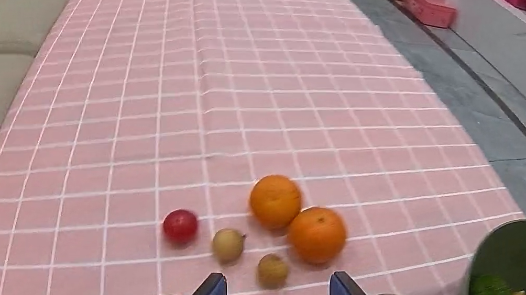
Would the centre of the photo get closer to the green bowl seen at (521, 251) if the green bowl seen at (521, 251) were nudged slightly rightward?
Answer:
no
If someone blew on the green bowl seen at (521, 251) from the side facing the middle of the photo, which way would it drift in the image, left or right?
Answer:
right
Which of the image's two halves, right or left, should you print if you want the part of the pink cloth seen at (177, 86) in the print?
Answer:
left
